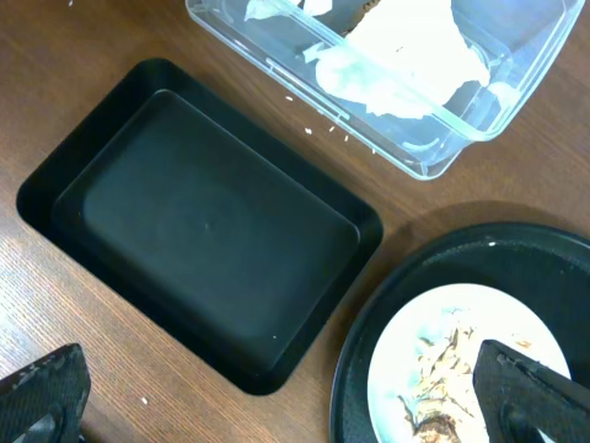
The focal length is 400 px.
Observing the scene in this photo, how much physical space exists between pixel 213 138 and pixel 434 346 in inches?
11.25

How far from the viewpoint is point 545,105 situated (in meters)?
0.446

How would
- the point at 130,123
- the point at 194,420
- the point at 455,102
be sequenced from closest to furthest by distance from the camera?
the point at 194,420
the point at 130,123
the point at 455,102

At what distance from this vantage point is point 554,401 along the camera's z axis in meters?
0.069

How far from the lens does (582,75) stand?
0.460 m

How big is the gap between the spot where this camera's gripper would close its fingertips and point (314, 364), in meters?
0.280

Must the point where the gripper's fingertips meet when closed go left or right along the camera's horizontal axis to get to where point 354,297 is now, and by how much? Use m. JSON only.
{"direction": "right", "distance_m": 0.059}

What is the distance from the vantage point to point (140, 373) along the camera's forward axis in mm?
340

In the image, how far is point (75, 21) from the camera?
0.406 metres

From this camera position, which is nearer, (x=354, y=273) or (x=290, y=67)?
(x=354, y=273)

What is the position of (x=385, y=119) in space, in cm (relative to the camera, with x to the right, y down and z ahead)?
(8.9, -10.0, 39.5)

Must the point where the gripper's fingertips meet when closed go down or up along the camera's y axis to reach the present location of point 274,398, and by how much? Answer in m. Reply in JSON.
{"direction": "down", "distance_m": 0.121}

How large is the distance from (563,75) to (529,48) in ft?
0.329

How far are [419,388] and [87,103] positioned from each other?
1.351 feet

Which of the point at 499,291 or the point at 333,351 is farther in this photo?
the point at 499,291

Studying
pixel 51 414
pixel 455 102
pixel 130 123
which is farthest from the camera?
pixel 455 102

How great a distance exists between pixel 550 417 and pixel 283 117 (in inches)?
14.50

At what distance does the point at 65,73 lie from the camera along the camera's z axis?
0.392 metres

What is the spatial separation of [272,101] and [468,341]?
0.299m

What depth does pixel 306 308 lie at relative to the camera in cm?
36.7

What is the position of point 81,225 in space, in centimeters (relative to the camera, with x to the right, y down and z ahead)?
(-19.6, 0.4, 36.0)

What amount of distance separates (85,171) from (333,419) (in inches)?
12.46

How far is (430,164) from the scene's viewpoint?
0.405m

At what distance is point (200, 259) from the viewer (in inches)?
14.40

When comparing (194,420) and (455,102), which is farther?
(455,102)

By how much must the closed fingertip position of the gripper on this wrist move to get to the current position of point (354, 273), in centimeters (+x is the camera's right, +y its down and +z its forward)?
(5.7, 1.4, 27.1)

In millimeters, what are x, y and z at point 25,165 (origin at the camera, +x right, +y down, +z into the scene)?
(-255, -53, 368)
